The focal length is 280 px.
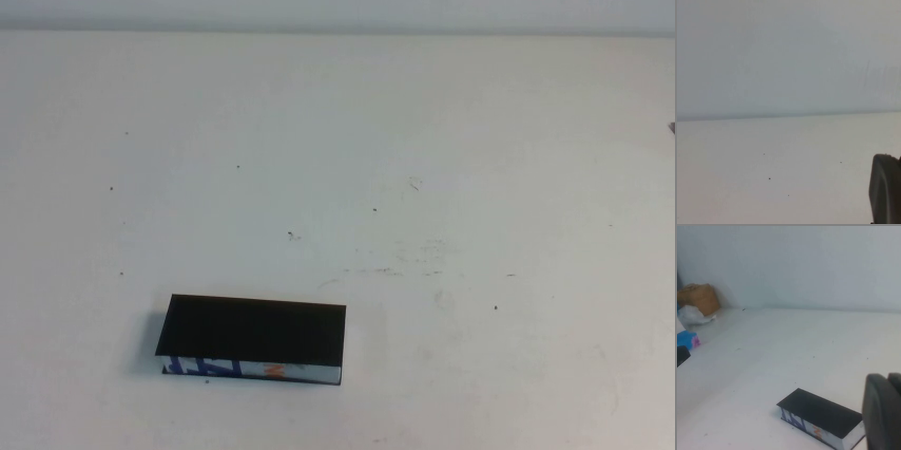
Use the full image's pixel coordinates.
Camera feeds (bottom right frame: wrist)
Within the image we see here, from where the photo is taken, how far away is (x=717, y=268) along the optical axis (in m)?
1.322

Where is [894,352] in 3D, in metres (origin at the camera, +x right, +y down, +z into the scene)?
(0.242, 0.033, 0.663)

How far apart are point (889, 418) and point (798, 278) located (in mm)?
995

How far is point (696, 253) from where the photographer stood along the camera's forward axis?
4.488 ft

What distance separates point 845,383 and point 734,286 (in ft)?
2.869

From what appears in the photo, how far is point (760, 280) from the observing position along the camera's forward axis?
3.872 feet

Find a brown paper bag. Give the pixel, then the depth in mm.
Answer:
(698, 298), 1342 mm

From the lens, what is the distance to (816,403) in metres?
0.515

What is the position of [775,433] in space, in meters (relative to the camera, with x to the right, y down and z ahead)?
(-0.025, 0.173, 0.509)

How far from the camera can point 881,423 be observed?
3.23 inches

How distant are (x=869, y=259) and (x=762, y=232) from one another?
421 millimetres

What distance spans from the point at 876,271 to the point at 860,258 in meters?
0.061

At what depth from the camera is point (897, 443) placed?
0.232 feet

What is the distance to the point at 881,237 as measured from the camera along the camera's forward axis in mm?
761

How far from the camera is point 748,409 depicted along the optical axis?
0.602 m

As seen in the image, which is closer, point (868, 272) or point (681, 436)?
point (681, 436)

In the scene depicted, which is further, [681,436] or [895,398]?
[681,436]

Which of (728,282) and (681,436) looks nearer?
(681,436)
